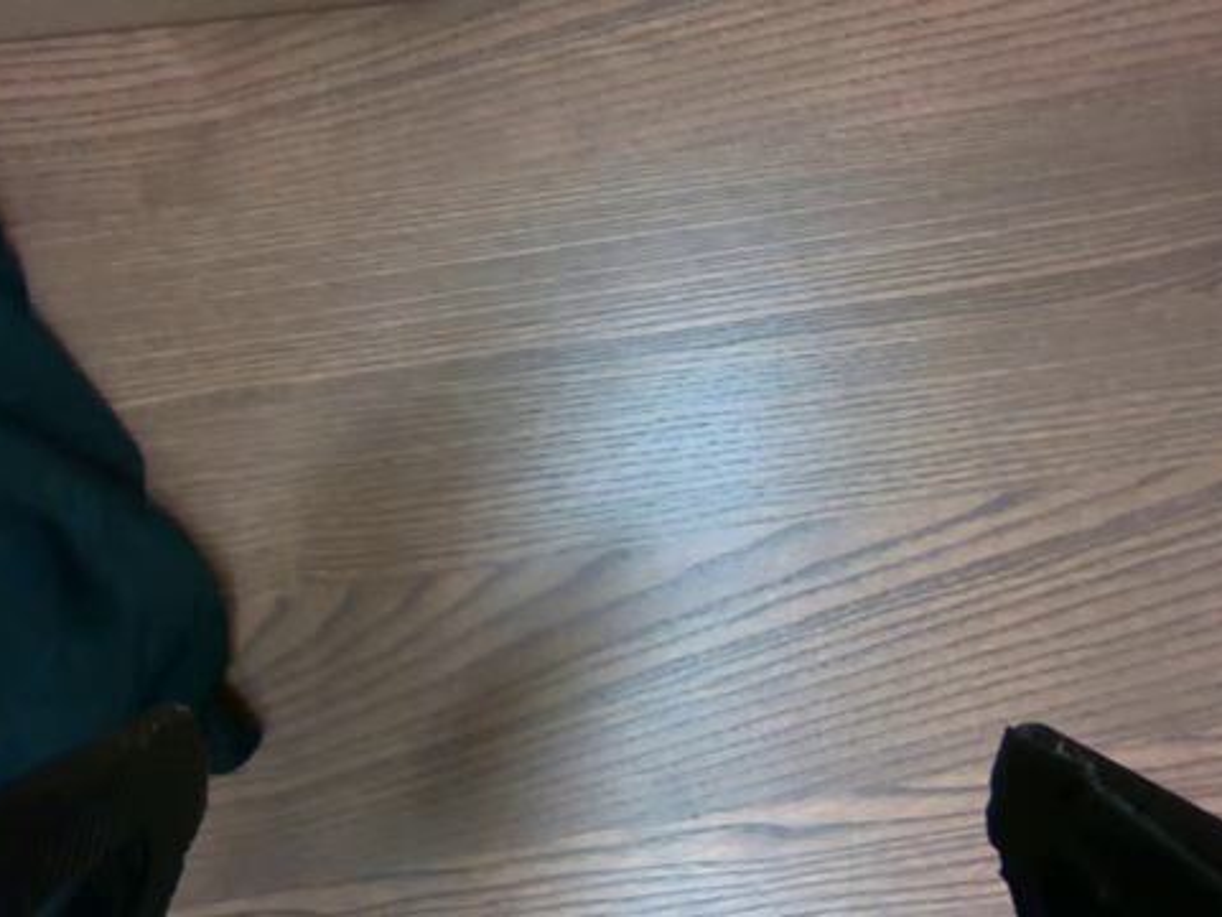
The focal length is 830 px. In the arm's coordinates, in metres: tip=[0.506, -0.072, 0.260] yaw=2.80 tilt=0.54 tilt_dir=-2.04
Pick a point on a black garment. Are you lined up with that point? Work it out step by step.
Black garment: at (3, 599)
Spot straight below the gripper: (554, 589)
Error right in the picture ≈ -0.211 m
Error up in the picture ≈ -0.003 m
Picture right, in the arm's axes = (cos(yaw), sin(yaw)) = (cos(2.80), sin(2.80)) = (-0.942, 0.335)
Picture up, in the arm's axes = (-sin(yaw), cos(yaw)) = (-0.335, -0.942)
Move = error right × picture right + error up × picture up = -0.211 × (-0.942, 0.335) + (-0.003) × (-0.335, -0.942) = (0.200, -0.068) m
Goal = tip + move = (0.506, -0.072) + (0.200, -0.068) = (0.706, -0.140) m
Length of the move = √(0.200² + (-0.068)²) = 0.211 m
Lined up (within 0.02 m)? 0.211 ≥ 0.02, so no
